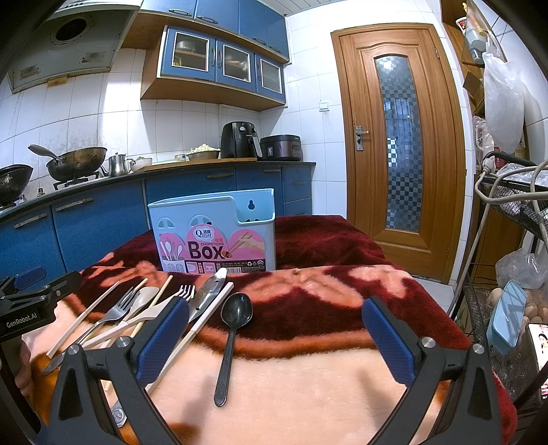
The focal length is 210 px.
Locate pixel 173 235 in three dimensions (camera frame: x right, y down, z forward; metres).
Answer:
(-0.146, -0.003, 0.278)

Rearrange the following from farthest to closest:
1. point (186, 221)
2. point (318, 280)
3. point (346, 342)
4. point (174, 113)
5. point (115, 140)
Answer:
1. point (174, 113)
2. point (115, 140)
3. point (186, 221)
4. point (318, 280)
5. point (346, 342)

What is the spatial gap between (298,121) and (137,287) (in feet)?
5.455

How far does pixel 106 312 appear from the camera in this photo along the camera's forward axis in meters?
0.184

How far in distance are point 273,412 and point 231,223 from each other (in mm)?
222

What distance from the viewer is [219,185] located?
934mm

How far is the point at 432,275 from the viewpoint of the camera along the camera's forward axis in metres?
1.174

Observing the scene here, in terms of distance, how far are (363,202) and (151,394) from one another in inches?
60.05

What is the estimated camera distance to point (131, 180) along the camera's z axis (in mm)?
610

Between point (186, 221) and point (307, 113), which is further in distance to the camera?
point (307, 113)

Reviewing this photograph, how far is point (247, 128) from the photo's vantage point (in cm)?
120.9

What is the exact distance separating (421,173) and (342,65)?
38.37 inches

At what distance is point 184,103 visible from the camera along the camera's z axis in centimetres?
113.4

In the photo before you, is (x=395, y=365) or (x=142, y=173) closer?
(x=395, y=365)

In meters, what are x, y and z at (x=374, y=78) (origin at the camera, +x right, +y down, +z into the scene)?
(0.701, -1.110, 1.029)

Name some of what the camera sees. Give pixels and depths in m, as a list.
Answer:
- wooden door (399, 147): 1.121 m
- black spoon (235, 317): 0.180 m

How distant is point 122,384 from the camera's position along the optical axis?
1.53 inches

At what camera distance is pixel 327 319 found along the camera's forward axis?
0.593 ft
